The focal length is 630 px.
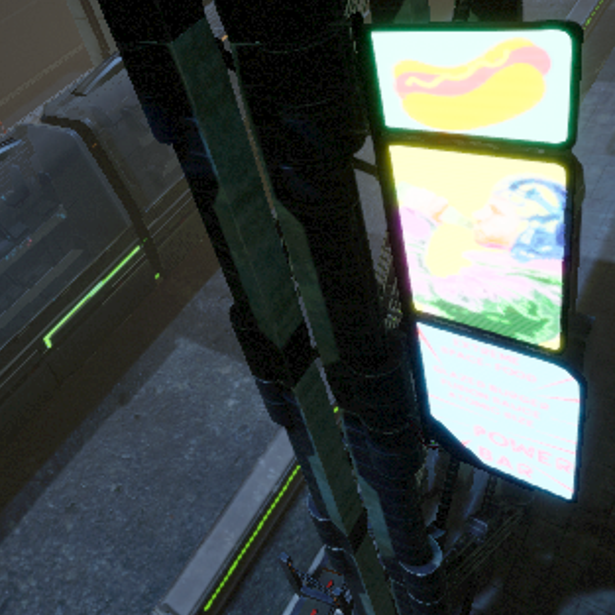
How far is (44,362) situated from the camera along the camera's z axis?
13302mm

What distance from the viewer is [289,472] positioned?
1213cm

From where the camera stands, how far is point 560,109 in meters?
2.50

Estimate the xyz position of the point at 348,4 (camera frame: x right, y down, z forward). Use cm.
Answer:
(31, -234, 476)

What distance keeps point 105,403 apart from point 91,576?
405cm

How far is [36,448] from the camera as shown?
47.2 feet

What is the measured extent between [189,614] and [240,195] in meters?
8.93

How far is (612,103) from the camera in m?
17.3

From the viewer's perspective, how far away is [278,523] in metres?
12.2

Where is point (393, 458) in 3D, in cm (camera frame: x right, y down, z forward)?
(59, 110, 509)

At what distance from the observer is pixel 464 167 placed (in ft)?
9.59

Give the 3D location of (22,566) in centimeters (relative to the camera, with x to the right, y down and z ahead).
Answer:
(-575, 518, 1245)

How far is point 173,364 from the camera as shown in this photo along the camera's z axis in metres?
15.4

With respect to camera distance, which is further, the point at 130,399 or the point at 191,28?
the point at 130,399

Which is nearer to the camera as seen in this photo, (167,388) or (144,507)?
(144,507)

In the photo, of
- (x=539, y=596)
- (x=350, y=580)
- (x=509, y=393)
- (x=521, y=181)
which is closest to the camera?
(x=521, y=181)

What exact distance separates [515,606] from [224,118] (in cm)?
864

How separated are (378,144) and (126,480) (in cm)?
1204

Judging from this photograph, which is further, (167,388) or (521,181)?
(167,388)

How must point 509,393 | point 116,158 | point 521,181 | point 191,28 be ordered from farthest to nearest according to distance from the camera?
point 116,158 → point 509,393 → point 191,28 → point 521,181

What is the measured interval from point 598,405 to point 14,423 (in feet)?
36.8

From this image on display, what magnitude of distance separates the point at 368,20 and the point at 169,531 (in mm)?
16852

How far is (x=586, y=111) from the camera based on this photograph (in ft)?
56.7
